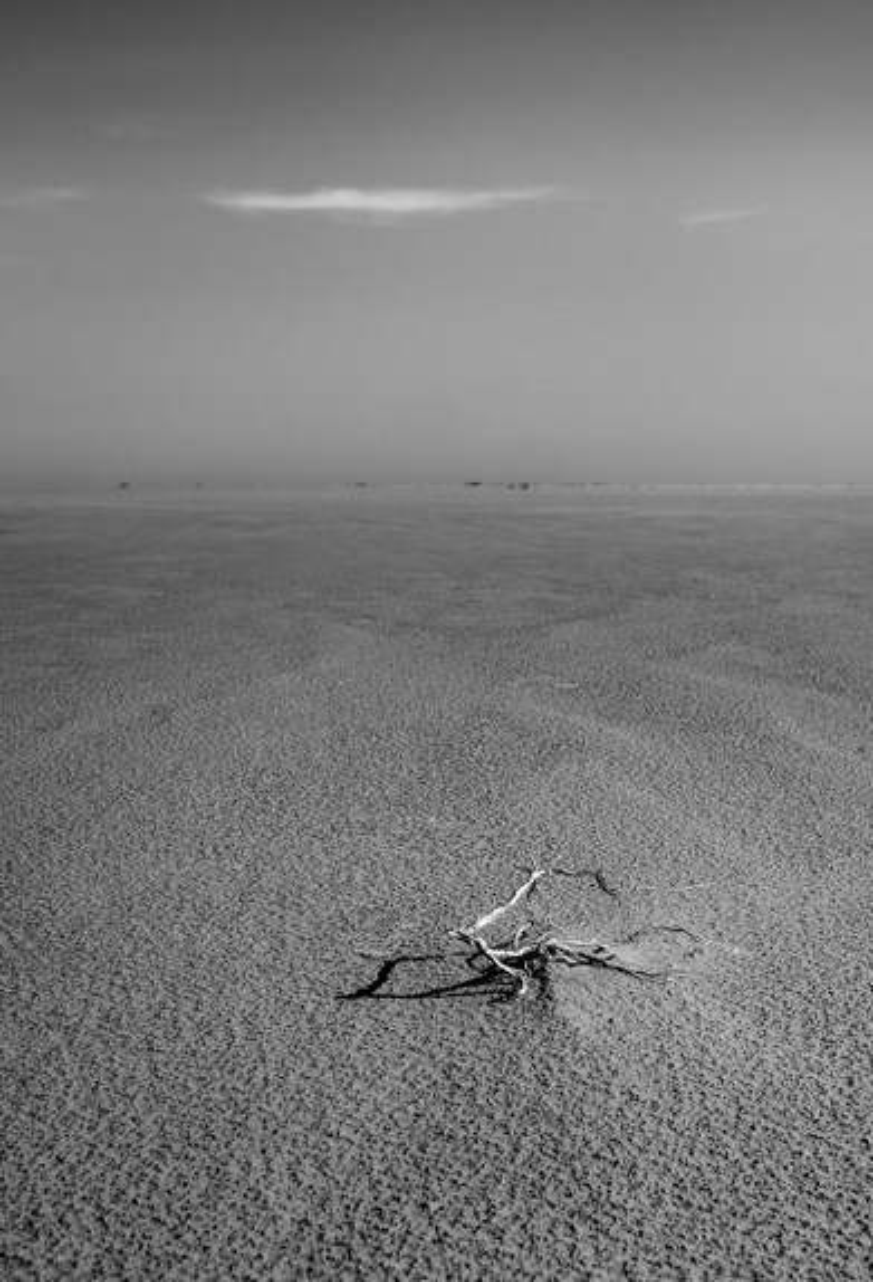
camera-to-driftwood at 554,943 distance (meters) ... 3.89
